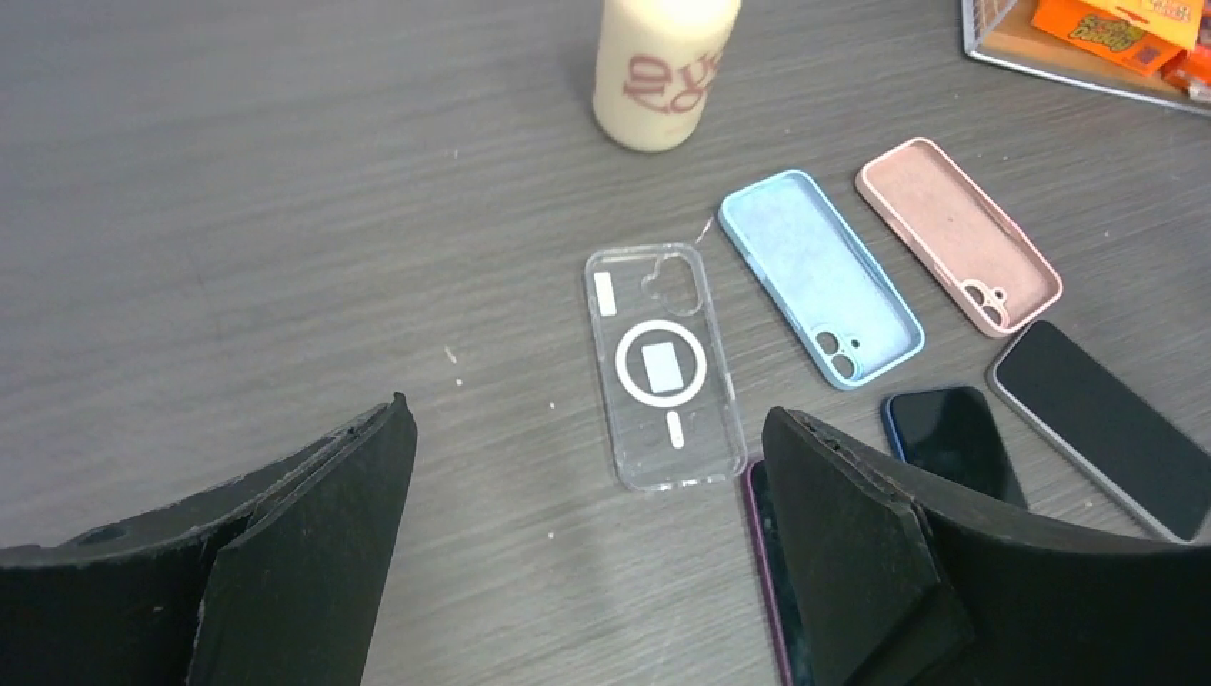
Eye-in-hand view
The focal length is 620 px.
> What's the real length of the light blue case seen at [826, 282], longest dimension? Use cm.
15.3 centimeters
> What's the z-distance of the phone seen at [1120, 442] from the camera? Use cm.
38.5 centimeters
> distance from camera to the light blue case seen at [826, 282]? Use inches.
16.1 inches
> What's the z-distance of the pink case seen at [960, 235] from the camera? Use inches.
17.2 inches
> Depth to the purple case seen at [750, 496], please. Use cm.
34.8 centimeters
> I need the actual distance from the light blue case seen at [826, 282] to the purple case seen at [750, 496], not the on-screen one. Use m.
0.155 meters
